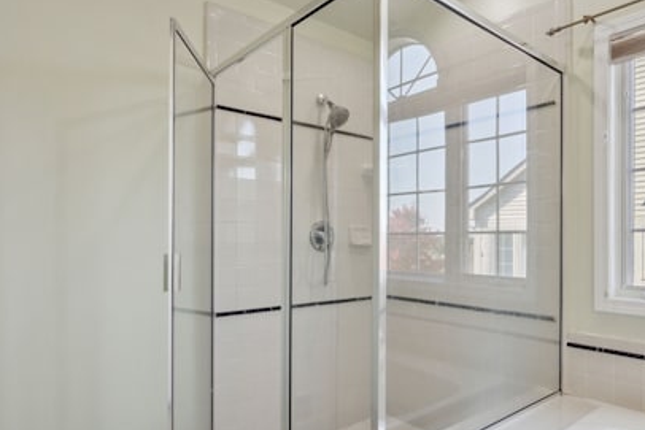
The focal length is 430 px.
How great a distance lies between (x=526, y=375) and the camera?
1.85 metres

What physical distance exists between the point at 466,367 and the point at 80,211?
1770 mm

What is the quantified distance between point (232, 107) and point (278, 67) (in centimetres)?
38

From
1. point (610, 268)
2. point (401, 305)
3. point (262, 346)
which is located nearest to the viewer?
point (401, 305)

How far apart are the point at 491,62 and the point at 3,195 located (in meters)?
2.06

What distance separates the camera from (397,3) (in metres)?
1.39

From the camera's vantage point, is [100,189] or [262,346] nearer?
[100,189]

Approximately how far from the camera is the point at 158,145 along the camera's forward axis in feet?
6.97

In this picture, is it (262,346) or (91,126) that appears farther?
(262,346)

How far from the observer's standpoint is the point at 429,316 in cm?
171

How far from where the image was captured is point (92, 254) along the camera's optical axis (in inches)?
76.1

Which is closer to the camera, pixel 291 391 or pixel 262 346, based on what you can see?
pixel 291 391

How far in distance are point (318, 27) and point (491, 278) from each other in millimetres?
1227

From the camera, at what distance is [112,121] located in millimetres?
2028

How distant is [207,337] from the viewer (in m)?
2.18

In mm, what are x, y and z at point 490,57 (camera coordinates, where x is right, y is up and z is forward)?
(733, 674, 1907)

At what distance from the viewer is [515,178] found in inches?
73.7

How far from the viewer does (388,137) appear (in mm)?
1370

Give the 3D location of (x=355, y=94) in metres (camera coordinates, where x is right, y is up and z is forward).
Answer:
(0.12, 0.41, 1.55)

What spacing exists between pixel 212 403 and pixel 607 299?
77.1 inches

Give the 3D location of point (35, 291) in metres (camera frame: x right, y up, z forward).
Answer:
(-1.15, -0.32, 1.81)

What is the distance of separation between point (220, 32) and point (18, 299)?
156 cm

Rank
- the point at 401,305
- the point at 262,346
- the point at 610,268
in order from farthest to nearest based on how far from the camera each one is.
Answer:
the point at 262,346 → the point at 610,268 → the point at 401,305
